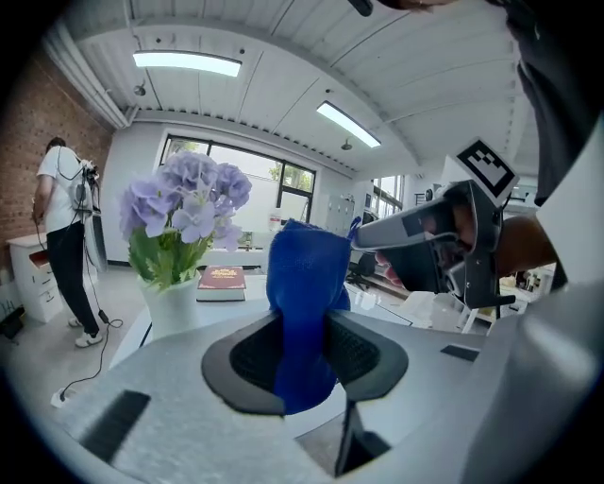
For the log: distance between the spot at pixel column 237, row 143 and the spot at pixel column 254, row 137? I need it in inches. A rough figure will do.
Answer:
About 15 in apart.
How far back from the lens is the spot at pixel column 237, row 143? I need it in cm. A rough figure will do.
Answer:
Close to 246 cm.
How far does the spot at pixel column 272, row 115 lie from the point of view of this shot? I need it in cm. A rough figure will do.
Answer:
I'd say 200 cm.
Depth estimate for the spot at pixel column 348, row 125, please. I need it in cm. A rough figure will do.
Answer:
Estimated at 160 cm.
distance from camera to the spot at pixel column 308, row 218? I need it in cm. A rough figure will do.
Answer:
Approximately 369 cm.
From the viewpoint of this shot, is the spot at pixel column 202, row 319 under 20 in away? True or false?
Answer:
true
